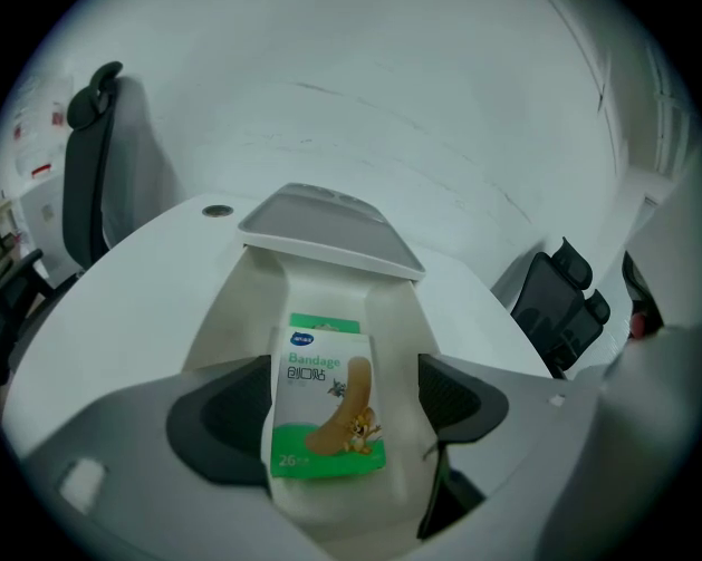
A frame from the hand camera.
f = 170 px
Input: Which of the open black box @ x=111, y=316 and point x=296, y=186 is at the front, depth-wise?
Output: No open black box visible
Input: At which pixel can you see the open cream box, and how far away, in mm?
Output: x=227, y=318, 107 mm
